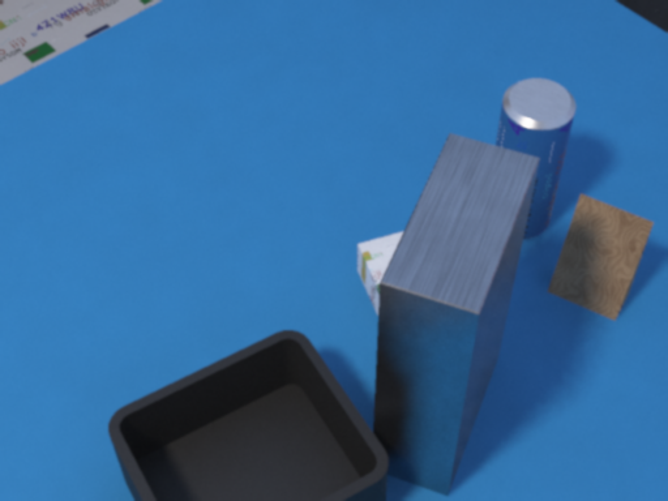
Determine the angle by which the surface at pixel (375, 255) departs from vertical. 90°
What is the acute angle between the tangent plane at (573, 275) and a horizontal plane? 71°
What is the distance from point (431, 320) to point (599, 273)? 272 millimeters
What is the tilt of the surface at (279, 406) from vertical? 90°
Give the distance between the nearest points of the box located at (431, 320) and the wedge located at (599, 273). 75 millimeters
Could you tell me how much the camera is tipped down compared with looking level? 52°
